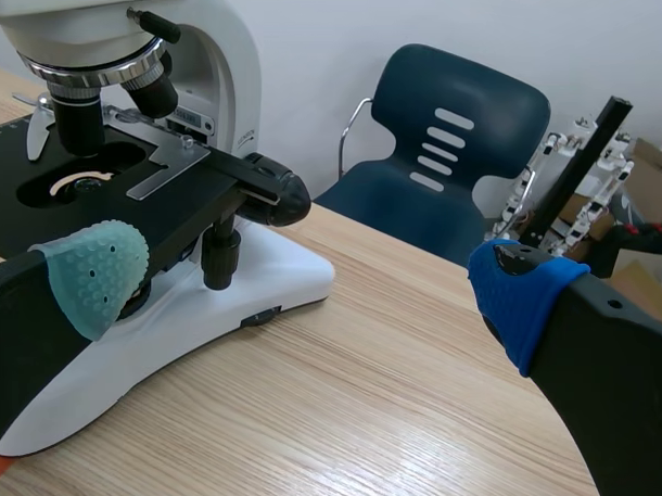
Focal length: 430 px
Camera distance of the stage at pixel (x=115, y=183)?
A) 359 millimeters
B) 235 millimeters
B

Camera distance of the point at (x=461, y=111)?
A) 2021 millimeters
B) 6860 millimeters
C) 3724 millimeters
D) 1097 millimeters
D

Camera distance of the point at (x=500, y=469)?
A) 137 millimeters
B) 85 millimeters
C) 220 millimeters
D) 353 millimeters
D

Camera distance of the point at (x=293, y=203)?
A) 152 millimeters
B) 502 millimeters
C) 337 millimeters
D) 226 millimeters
C

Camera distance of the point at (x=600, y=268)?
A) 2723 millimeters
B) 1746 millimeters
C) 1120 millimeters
B

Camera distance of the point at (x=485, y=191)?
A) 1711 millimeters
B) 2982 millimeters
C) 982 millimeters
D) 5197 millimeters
A

